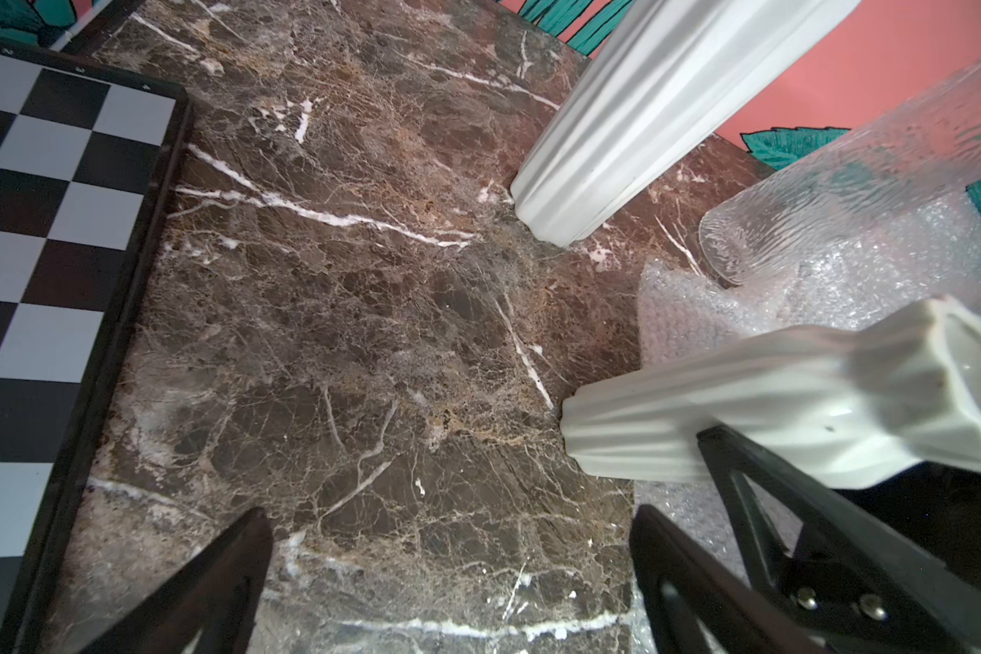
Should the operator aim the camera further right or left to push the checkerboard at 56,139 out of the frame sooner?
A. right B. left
A.
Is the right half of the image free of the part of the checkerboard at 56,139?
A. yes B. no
A.
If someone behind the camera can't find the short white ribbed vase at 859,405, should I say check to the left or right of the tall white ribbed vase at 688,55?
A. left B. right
B.
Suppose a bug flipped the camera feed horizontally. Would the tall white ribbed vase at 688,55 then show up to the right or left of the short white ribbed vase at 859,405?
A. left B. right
B.
